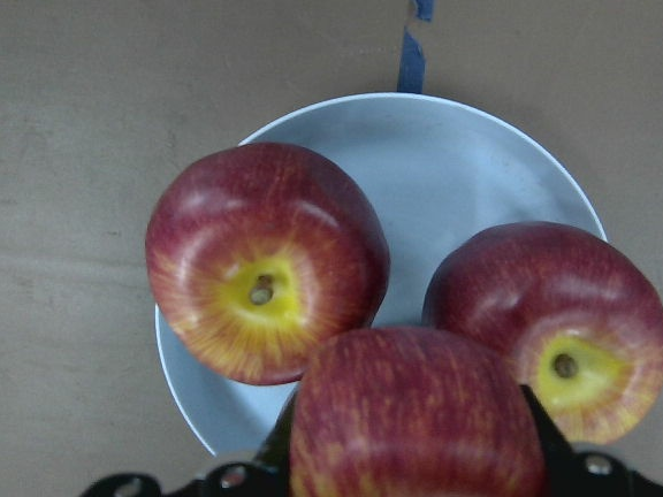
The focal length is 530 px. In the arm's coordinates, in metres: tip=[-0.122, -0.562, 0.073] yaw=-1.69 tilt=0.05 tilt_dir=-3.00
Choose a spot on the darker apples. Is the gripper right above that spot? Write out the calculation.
Darker apples: pixel (266, 260)
Where the gripper would land: (396, 331)
Offset right in the picture ≈ -0.041 m
Offset up in the picture ≈ 0.047 m
Picture right, in the arm's axes = (cos(yaw), sin(yaw)) = (cos(-1.69), sin(-1.69)) = (-0.119, -0.993)
Picture up, in the arm's axes = (-sin(yaw), cos(yaw)) = (0.993, -0.119)
Move = offset right × picture right + offset up × picture up = -0.041 × (-0.119, -0.993) + 0.047 × (0.993, -0.119) = (0.052, 0.035) m
New position = tip + move = (-0.122, -0.562) + (0.052, 0.035) = (-0.070, -0.527) m
Length of the move = √(0.052² + 0.035²) = 0.063 m
Lined up (within 0.02 m)? 0.063 ≥ 0.02, so no
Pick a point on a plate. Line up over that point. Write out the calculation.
Plate: pixel (459, 175)
Where the gripper would land: (396, 331)
Offset right in the picture ≈ 0.025 m
Offset up in the picture ≈ 0.066 m
Picture right, in the arm's axes = (cos(yaw), sin(yaw)) = (cos(-1.69), sin(-1.69)) = (-0.119, -0.993)
Picture up, in the arm's axes = (-sin(yaw), cos(yaw)) = (0.993, -0.119)
Move = offset right × picture right + offset up × picture up = 0.025 × (-0.119, -0.993) + 0.066 × (0.993, -0.119) = (0.063, -0.033) m
New position = tip + move = (-0.122, -0.562) + (0.063, -0.033) = (-0.059, -0.595) m
Length of the move = √(0.063² + (-0.033)²) = 0.071 m
Lined up before the move (within 0.02 m)? 0.071 ≥ 0.02, so no
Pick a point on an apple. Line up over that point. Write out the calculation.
Apple: pixel (413, 417)
Where the gripper would land: (396, 331)
Offset right in the picture ≈ -0.003 m
Offset up in the picture ≈ 0.025 m (measured in the arm's xy plane; from this camera angle, the point appears below the landing spot)
Picture right, in the arm's axes = (cos(yaw), sin(yaw)) = (cos(-1.69), sin(-1.69)) = (-0.119, -0.993)
Picture up, in the arm's axes = (-sin(yaw), cos(yaw)) = (0.993, -0.119)
Move = offset right × picture right + offset up × picture up = -0.003 × (-0.119, -0.993) + 0.025 × (0.993, -0.119) = (0.025, 0.000) m
New position = tip + move = (-0.122, -0.562) + (0.025, 0.000) = (-0.097, -0.562) m
Length of the move = √(0.025² + 0.000²) = 0.025 m
Lined up before the move (within 0.02 m)? 0.025 ≥ 0.02, so no
